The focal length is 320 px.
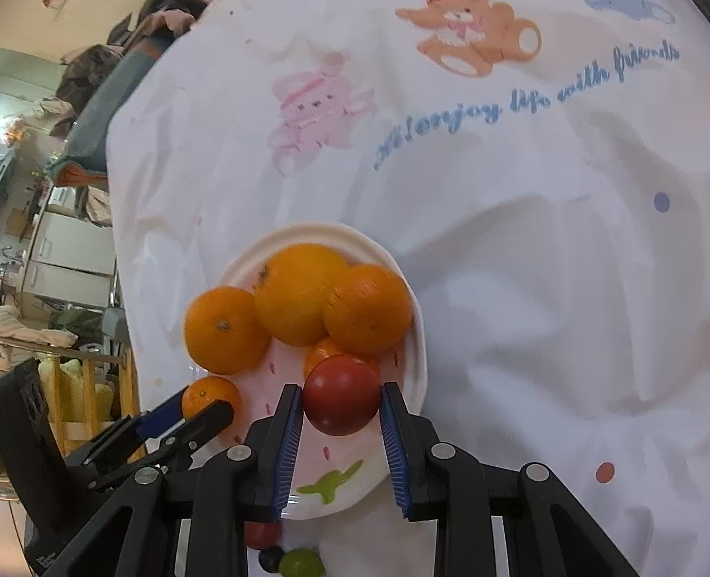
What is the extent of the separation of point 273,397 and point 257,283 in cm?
8.9

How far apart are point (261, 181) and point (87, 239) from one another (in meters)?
2.60

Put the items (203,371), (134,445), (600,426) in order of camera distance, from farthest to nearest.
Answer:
1. (203,371)
2. (134,445)
3. (600,426)

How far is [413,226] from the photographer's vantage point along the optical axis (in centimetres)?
17.7

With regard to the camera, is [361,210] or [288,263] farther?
[361,210]

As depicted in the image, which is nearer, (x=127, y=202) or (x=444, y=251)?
(x=444, y=251)

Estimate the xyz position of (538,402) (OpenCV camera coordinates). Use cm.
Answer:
(8.5, 5.0, 12.0)

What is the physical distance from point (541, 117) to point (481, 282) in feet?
0.38

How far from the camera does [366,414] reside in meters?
0.11

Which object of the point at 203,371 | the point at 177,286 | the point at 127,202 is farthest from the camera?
the point at 127,202

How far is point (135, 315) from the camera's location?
326mm

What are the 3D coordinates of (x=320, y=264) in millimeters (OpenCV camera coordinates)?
(-18, -13, 171)

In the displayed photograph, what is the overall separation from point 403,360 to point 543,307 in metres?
0.07

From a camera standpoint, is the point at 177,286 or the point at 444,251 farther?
the point at 177,286

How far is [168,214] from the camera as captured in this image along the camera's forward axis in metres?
0.34

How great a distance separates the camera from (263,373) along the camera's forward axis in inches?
8.93

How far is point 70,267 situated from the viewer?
1.66 meters

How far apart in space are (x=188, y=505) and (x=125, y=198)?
47.4 cm

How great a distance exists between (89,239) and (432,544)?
111.46 inches

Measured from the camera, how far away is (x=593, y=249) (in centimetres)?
11.9

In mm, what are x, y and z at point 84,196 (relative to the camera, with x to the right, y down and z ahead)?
(-737, -275, 608)

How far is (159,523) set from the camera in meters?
0.05

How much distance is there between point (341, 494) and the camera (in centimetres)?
14.7
